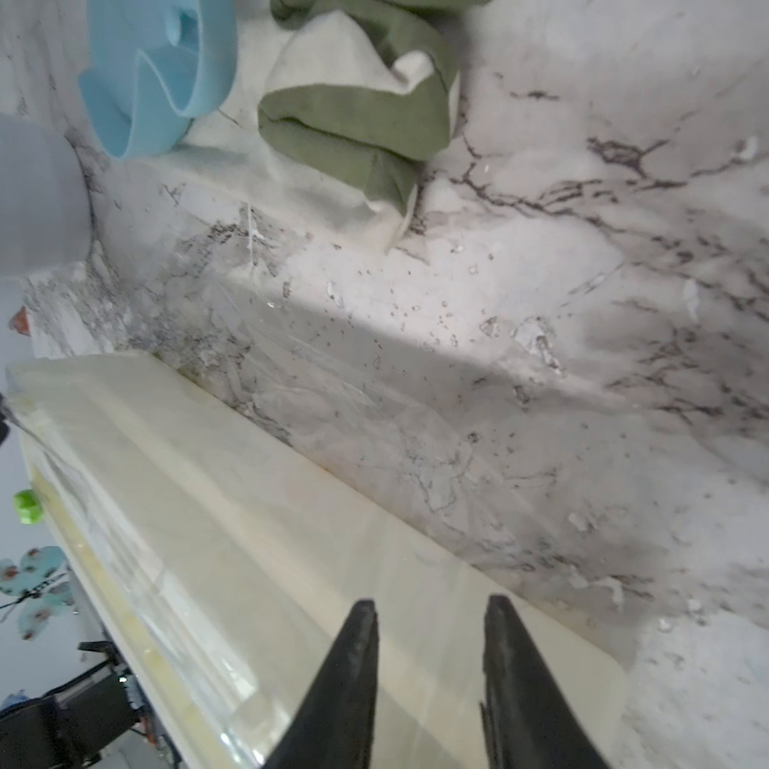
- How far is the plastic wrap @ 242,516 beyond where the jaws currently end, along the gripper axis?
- ~58 mm.
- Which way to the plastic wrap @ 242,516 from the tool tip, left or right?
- Left.
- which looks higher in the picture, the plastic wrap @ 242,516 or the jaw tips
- The plastic wrap @ 242,516.
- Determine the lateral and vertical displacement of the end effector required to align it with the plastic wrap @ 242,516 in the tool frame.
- 65 mm to the left, 24 mm down.
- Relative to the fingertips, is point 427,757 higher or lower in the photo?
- Lower.
